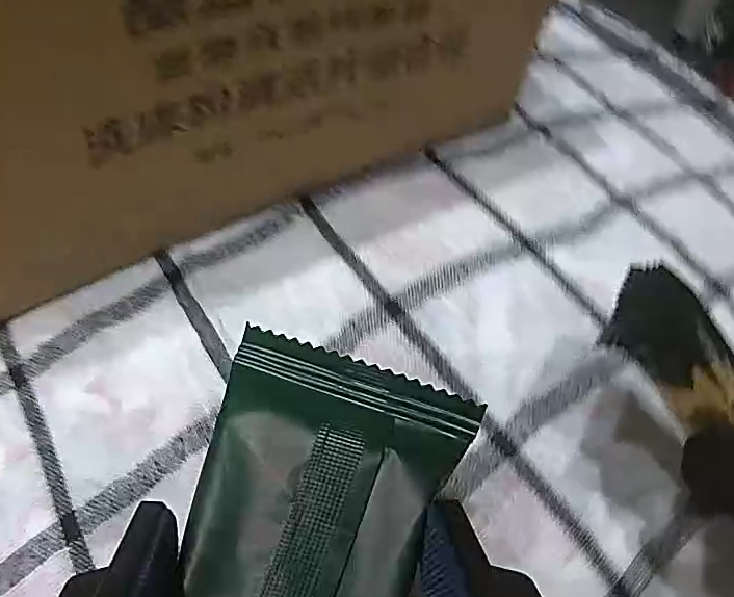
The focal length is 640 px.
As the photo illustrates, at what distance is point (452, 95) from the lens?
0.230 meters

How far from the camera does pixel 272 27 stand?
0.161 meters

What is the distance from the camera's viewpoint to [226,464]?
0.377 feet

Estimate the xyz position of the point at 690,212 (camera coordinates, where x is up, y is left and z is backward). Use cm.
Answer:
(3.9, -14.2, -25.3)

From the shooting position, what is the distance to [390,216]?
0.225 meters

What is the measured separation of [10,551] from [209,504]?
7.0 cm

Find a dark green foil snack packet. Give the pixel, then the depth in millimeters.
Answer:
[306, 564], 103 millimeters

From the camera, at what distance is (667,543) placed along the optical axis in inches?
6.20

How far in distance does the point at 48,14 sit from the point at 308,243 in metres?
0.115

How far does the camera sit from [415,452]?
115 millimetres

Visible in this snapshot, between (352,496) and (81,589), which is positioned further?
(352,496)

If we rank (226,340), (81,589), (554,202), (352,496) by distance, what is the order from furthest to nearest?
(554,202), (226,340), (352,496), (81,589)

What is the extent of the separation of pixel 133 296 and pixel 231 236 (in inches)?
1.56

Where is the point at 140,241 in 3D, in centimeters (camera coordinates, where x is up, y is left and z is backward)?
(1.8, 7.0, -19.0)

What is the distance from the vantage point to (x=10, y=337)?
6.86 inches

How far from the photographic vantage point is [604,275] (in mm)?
221

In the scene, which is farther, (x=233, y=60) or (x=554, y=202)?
(x=554, y=202)

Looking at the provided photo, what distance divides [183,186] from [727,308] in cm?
20.0
